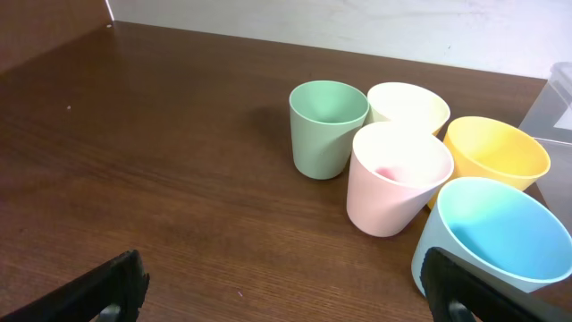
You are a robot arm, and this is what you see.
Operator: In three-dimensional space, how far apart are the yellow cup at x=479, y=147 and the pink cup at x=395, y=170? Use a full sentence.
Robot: In the real scene, the yellow cup at x=479, y=147 and the pink cup at x=395, y=170 are separated by 8.2 cm, point to point.
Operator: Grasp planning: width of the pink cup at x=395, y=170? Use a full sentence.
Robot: To fit around the pink cup at x=395, y=170, the fingers should spread 9.7 cm.
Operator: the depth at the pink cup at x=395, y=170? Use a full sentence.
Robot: The estimated depth of the pink cup at x=395, y=170 from the camera is 27.7 cm.
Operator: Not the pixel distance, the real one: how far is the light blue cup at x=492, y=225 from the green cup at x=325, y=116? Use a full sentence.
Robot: The distance separating the light blue cup at x=492, y=225 and the green cup at x=325, y=116 is roughly 18.2 cm.
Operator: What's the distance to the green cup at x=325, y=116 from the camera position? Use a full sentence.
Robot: In this image, the depth of the green cup at x=325, y=116 is roughly 32.0 cm.
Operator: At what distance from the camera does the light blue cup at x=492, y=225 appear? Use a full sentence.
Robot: The camera sees the light blue cup at x=492, y=225 at a depth of 22.0 cm.
